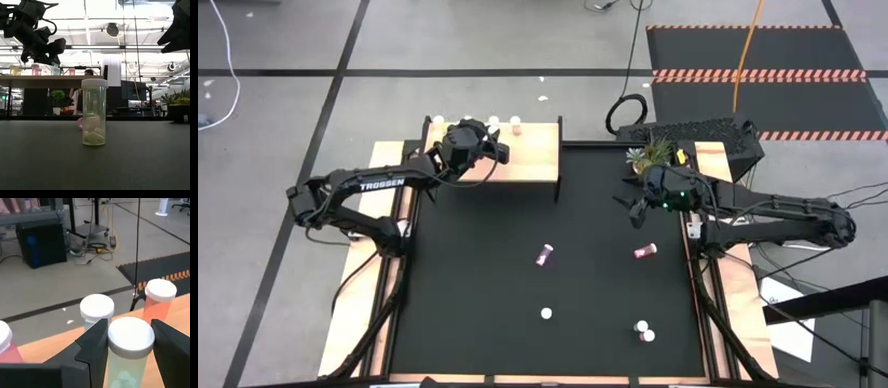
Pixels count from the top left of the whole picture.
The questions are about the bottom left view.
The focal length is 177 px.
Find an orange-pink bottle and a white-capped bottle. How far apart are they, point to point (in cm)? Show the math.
Orange-pink bottle: pixel (159, 299), depth ≈ 15.2 cm
White-capped bottle: pixel (97, 307), depth ≈ 13.7 cm
Gap in the image plane ≈ 5.3 cm
Depth gap = 15.2 - 13.7 = 1.5 cm
Distance = √(gap in the image plane² + depth gap²) = √(5.3² + 1.5²) = 5.5 cm
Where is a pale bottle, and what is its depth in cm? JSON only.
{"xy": [126, 356], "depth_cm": 9.3}
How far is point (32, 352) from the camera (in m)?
0.171
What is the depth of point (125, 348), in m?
0.090
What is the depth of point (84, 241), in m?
2.618
